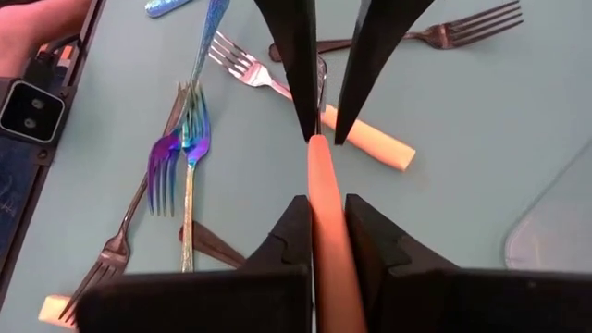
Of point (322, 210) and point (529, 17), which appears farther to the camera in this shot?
point (529, 17)

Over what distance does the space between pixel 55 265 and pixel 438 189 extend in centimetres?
32.2

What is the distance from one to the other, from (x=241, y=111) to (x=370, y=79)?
166mm

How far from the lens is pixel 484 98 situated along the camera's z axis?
0.792ft

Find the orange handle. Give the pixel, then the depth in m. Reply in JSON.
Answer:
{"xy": [326, 200], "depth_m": 0.096}

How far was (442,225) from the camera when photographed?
0.224m

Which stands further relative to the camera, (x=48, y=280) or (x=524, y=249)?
(x=48, y=280)

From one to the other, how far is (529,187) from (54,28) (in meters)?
0.446

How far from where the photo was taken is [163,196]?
0.255 metres

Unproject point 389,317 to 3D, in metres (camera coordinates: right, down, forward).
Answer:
(0.020, 0.032, 0.064)

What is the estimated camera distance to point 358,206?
9.5 centimetres

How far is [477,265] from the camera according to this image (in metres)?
0.214

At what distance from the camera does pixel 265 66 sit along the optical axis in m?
0.272

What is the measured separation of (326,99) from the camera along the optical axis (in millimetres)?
258

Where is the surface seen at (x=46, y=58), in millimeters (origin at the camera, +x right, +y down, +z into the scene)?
(-225, -99, 269)

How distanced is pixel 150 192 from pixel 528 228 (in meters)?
0.295

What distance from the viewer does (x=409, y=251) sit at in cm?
6.8

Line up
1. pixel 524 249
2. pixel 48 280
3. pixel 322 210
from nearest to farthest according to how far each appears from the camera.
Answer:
pixel 322 210
pixel 524 249
pixel 48 280
